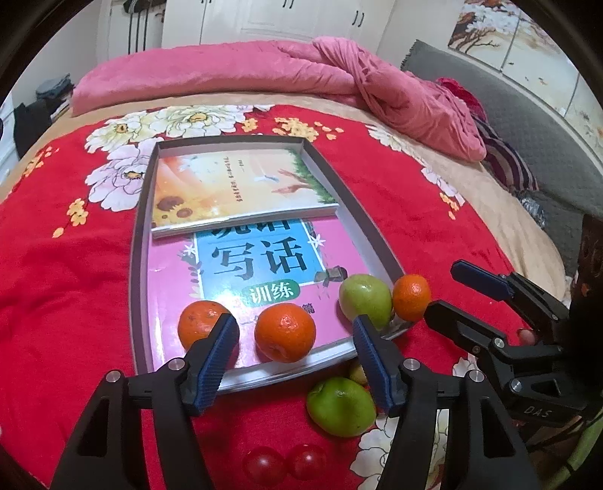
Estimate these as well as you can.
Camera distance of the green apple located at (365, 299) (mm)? The green apple located at (365, 299) has a depth from the camera of 168 mm.
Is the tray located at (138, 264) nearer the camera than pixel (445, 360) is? Yep
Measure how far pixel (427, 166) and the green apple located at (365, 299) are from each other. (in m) Pixel (427, 166) and the green apple located at (365, 299) sit about 0.42 m from each other.
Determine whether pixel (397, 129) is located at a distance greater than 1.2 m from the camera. Nope
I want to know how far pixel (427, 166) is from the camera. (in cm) From the viewpoint of this photo, pixel (427, 166) is 42 cm away.
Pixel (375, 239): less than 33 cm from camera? Yep
